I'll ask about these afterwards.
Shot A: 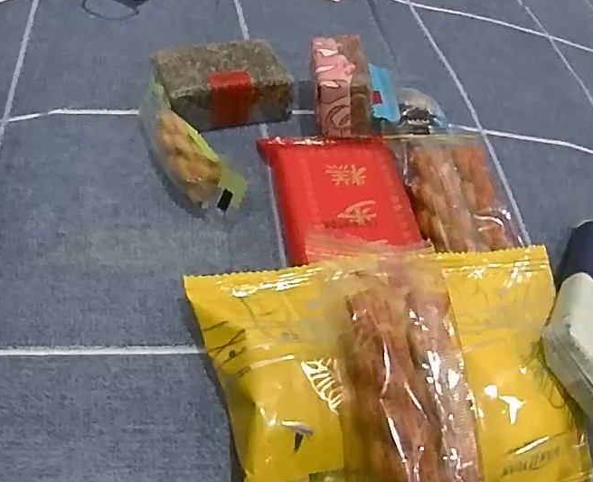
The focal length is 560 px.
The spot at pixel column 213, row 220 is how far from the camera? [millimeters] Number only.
230
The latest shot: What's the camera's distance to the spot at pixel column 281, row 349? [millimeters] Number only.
177
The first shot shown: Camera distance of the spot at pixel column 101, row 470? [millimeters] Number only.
163
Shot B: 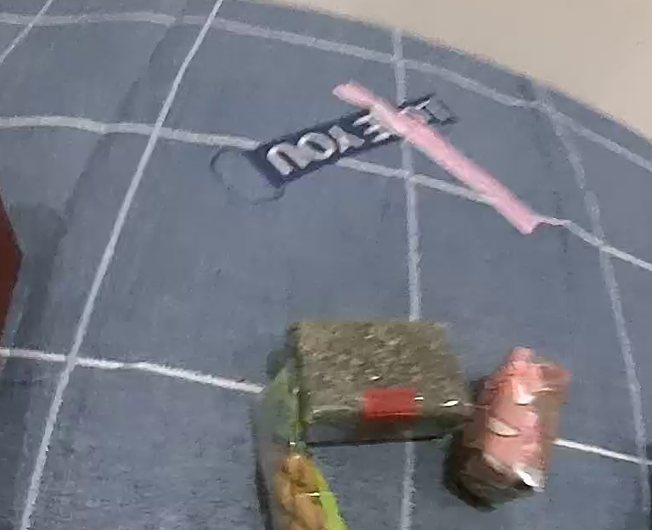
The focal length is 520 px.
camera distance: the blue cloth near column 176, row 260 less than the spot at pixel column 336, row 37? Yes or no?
yes
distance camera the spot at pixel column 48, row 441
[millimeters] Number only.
148
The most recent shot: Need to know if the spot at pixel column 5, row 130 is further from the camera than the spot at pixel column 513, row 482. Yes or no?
yes
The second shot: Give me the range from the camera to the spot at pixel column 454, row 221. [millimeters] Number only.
254
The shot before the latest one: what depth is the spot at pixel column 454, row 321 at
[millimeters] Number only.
184
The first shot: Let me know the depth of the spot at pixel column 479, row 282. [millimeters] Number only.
213
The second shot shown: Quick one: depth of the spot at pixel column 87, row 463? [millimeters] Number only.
147
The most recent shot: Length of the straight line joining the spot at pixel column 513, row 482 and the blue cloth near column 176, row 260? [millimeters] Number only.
149
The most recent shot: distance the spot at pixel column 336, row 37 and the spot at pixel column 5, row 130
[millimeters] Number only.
220
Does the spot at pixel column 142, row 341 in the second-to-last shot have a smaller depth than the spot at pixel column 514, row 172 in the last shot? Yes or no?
yes
